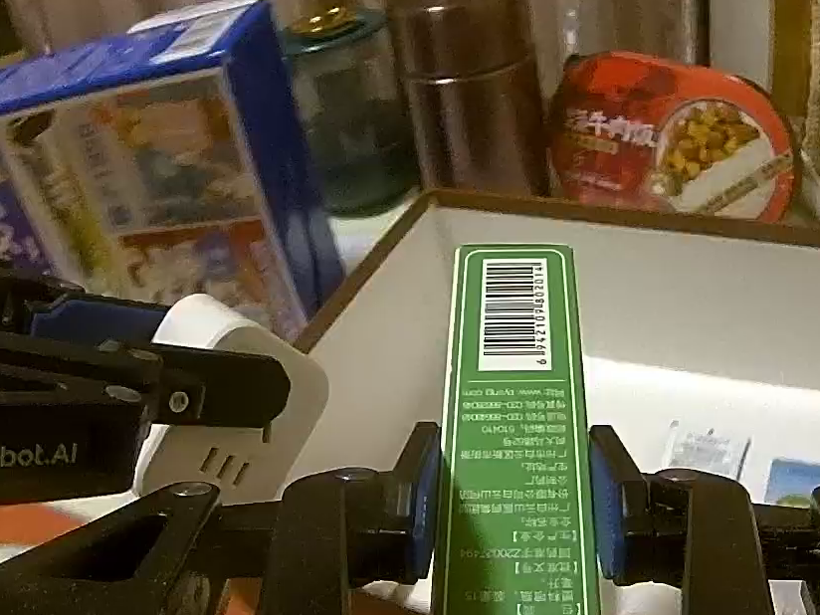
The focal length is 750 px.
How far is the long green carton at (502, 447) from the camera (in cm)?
13.3
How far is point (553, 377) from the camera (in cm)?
13.9
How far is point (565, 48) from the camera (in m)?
1.414
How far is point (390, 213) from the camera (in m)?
0.642
